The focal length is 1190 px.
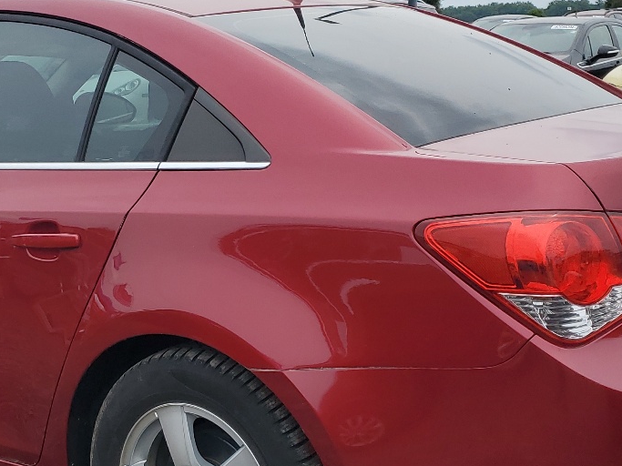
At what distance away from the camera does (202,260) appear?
2.63m

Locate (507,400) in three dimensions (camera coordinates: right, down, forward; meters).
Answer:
(0.38, 0.32, 2.34)

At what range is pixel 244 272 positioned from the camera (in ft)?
8.45

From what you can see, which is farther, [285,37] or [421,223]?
[285,37]

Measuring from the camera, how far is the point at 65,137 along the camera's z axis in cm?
303

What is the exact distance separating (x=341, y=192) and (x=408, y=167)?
15 cm

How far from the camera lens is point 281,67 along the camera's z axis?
2814 millimetres

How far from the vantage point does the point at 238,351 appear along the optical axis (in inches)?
101

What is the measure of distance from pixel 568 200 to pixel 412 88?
2.22ft

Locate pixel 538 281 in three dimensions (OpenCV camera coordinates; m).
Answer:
(0.43, 0.09, 2.32)

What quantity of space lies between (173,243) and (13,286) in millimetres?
537

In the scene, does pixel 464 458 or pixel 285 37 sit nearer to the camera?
pixel 464 458

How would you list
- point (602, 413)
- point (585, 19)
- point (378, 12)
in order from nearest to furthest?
1. point (602, 413)
2. point (378, 12)
3. point (585, 19)

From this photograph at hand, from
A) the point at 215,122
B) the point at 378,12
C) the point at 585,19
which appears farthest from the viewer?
the point at 585,19

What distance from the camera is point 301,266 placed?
2.51m

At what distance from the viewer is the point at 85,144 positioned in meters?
2.98

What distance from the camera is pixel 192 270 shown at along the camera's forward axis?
2.64 meters

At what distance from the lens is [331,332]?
2.46 m

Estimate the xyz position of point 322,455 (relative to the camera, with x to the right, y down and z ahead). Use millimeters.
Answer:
(25, 469, 2497)

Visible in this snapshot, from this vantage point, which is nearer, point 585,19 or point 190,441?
point 190,441

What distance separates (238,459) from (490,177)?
836mm

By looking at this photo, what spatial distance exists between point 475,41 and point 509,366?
154 centimetres

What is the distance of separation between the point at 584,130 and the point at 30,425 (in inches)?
61.0
